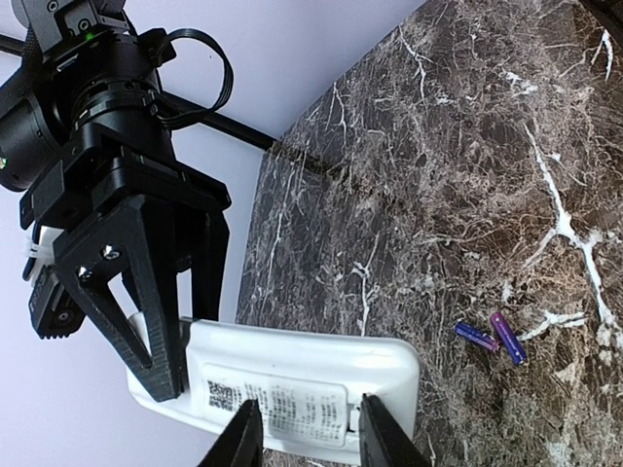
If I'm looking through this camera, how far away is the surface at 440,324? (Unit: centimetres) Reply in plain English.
Somewhere near 26.3 cm.

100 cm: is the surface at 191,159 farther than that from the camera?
Nope.

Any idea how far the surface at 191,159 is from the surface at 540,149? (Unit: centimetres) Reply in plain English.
72.0 cm

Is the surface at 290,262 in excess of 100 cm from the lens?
Nope.

